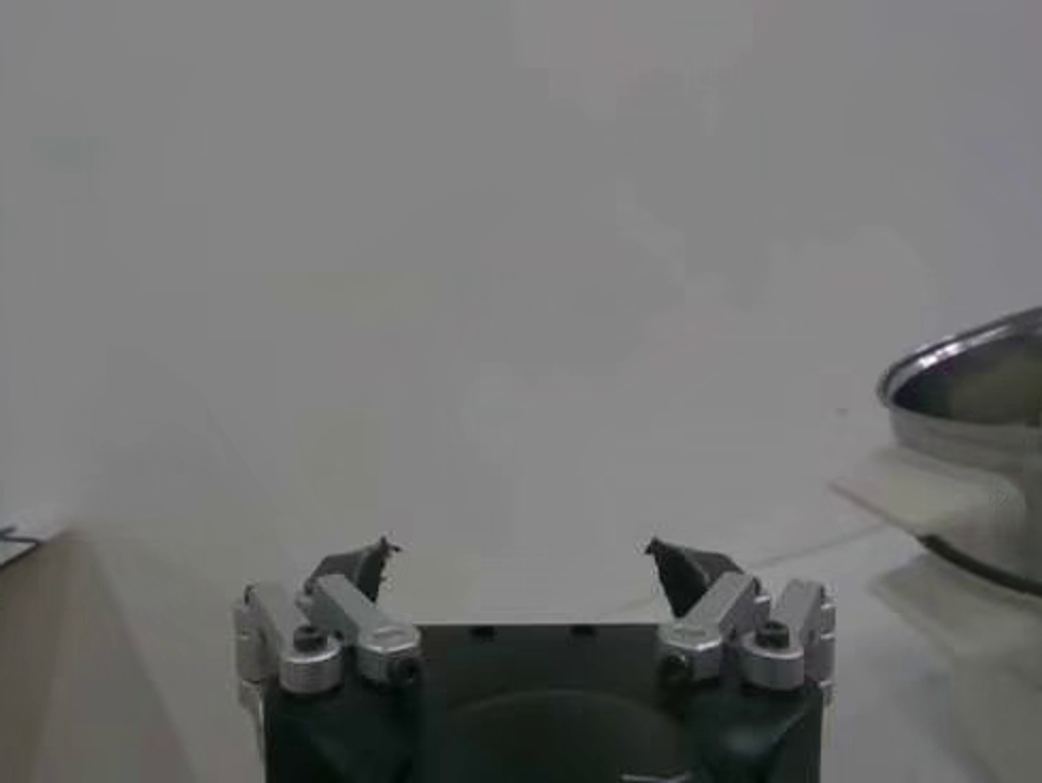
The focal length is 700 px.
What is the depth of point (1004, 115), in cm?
67.2
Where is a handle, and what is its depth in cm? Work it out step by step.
Location: (932, 496)
Endpoints: (846, 474), (1018, 523)
Span in the image = sqrt((1018 - 846)^2 + (523 - 474)^2) = 179 px
True span ≈ 7.5 cm
Depth = focal length * true span / span in the image = 700 * 7.5 / 179 = 29.3 cm
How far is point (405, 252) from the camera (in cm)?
65.0
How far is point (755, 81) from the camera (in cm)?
65.0
